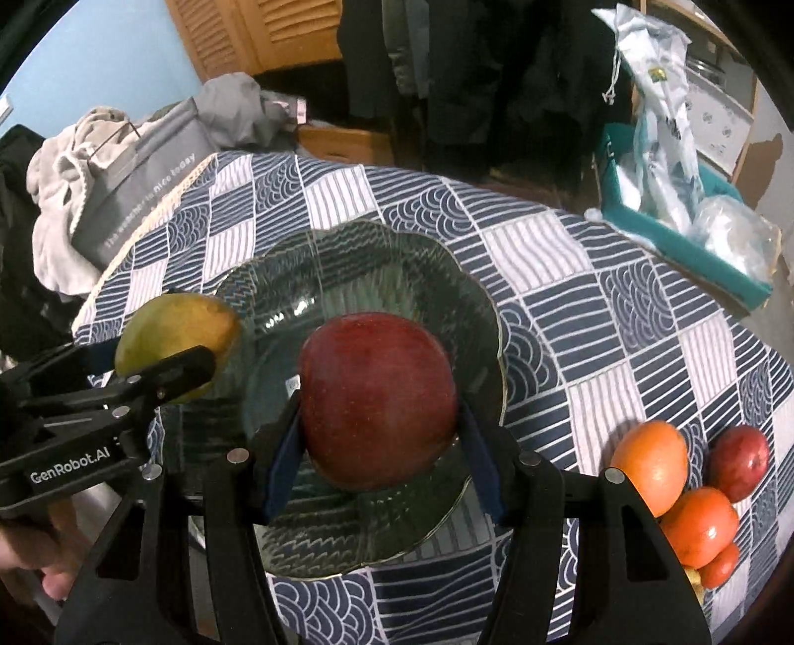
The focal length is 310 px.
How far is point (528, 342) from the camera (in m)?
0.185
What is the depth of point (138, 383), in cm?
8.9
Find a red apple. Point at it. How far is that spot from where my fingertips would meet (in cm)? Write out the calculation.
Where the fingertips would meet: at (386, 405), depth ≈ 12.9 cm
Red apple: at (380, 402), depth ≈ 8.7 cm
Ahead = object depth - fingertip depth = 8.7 - 12.9 = -4.2 cm
Right of the fingertips ≈ -0.2 cm
Down from the fingertips ≈ -1.3 cm
Distance = √(ahead² + right² + down²) = √((-4.2)² + (-0.2)² + (-1.3)²) = 4.4 cm
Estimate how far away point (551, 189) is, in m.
0.557
